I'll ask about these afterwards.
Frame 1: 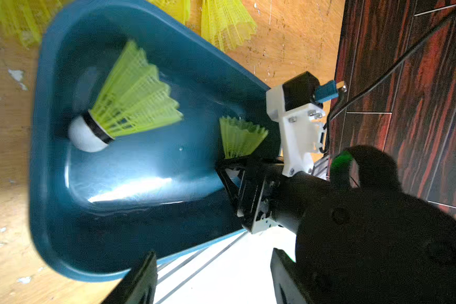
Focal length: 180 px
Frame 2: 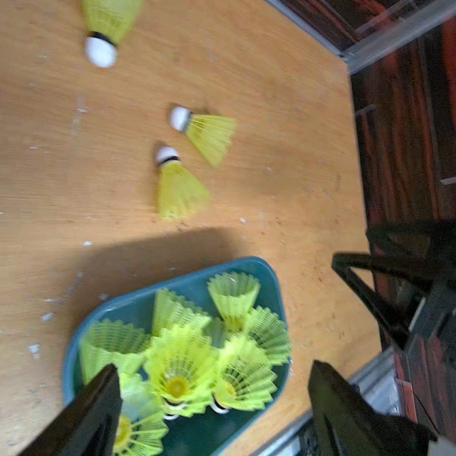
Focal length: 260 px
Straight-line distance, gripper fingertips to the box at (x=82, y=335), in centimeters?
14.1 centimeters

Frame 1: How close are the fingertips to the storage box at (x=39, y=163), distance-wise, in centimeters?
9.6 centimeters

